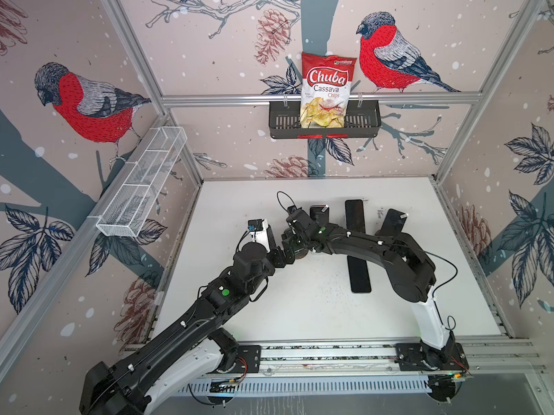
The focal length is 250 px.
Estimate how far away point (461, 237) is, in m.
1.064
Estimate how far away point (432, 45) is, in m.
0.845
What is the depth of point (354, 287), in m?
0.894
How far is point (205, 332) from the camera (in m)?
0.502
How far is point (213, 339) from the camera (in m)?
0.648
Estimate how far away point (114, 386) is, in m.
0.395
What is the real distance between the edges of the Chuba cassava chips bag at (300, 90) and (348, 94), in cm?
16.7
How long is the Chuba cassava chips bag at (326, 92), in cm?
24.0
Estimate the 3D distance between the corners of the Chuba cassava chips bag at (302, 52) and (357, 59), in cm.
18.5
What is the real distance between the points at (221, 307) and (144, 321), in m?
0.536
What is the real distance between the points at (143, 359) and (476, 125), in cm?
126.2
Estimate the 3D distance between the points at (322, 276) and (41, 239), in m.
0.760
